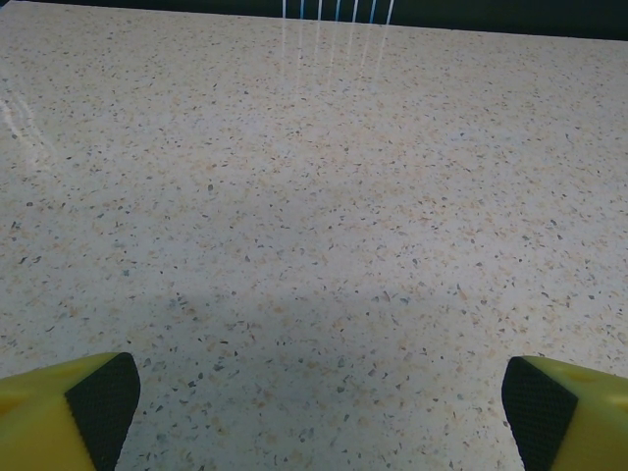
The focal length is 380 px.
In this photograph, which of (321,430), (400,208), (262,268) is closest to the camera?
(321,430)

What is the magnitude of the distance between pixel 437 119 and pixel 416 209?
103 mm

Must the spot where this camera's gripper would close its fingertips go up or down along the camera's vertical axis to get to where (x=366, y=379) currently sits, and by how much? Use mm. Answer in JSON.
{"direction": "down", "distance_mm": 29}

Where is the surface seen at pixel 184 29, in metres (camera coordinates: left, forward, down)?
(0.122, 0.358, -0.194)

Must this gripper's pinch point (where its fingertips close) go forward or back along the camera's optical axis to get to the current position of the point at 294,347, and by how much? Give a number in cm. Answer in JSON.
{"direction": "forward", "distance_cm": 8.0}

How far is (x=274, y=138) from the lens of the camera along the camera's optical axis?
26.5 cm

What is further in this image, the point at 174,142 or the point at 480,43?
the point at 480,43

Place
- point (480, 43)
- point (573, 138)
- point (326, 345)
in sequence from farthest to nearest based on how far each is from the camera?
1. point (480, 43)
2. point (573, 138)
3. point (326, 345)

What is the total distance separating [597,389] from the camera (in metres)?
0.071

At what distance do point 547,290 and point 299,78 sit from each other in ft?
0.787

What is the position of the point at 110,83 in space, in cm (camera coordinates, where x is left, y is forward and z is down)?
(15.8, 29.4, -11.7)

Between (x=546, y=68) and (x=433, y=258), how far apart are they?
0.918 ft

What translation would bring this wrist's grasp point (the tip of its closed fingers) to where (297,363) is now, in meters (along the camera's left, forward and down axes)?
(0.008, 0.076, 0.023)

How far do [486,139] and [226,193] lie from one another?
195 millimetres

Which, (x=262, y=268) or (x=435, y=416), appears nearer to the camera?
(x=435, y=416)

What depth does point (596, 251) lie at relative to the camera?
222 mm

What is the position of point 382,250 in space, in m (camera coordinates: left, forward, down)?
(-0.038, 0.211, 0.009)

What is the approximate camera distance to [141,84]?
0.970ft

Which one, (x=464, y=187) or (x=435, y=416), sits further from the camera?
(x=464, y=187)

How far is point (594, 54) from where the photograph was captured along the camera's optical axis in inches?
15.35

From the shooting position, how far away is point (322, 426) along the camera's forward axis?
0.503 ft

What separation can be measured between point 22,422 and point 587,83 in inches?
17.71

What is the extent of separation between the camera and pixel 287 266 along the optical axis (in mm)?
200

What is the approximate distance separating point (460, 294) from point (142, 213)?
0.179 meters

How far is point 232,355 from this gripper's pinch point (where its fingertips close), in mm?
87

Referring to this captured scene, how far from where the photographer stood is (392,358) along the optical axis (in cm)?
17.3

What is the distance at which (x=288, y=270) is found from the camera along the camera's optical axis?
0.199 m
